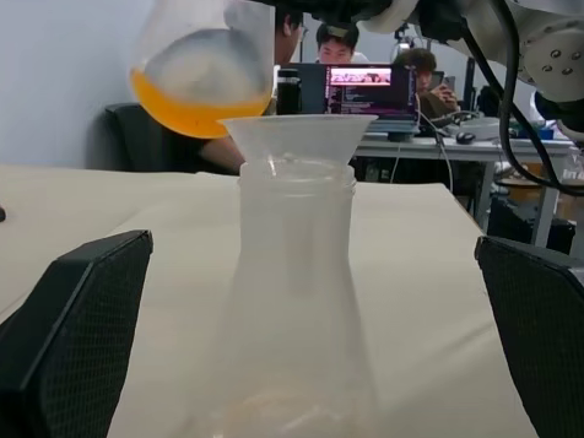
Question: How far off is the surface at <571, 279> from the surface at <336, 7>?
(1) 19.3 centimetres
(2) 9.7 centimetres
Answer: 1

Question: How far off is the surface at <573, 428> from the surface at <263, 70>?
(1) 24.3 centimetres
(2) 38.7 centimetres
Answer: 1

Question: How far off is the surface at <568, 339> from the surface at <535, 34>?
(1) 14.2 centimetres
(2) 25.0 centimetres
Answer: 2

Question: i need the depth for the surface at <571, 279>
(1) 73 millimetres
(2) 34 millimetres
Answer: 1

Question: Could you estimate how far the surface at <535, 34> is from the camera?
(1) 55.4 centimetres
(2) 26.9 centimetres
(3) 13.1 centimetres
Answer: 2

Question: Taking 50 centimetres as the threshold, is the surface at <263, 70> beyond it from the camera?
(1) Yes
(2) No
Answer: 2

